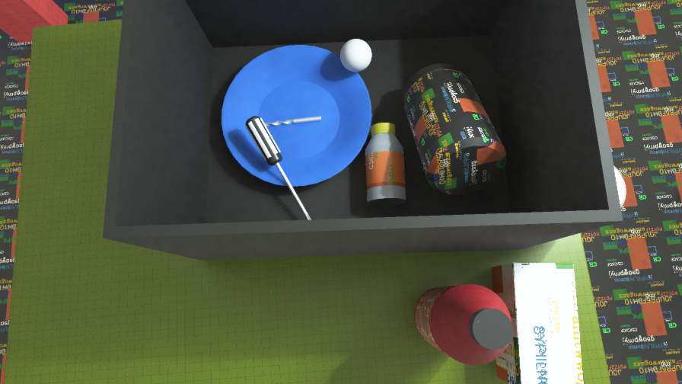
(1) At what distance from the camera does the ball near (355, 55) appear in centimeters?
Solution: 55.6
(2) I'd like the distance from the camera to the bottle near (384, 167). (in centimeters)
Solution: 53.6
(3) Compared with the screwdriver near (269, 151), is point (529, 299) closer to the camera? Answer yes or no.
Solution: Yes.
(4) What distance separates the bottle near (384, 167) from the screwdriver near (269, 151) in centimeters?
Solution: 13.8
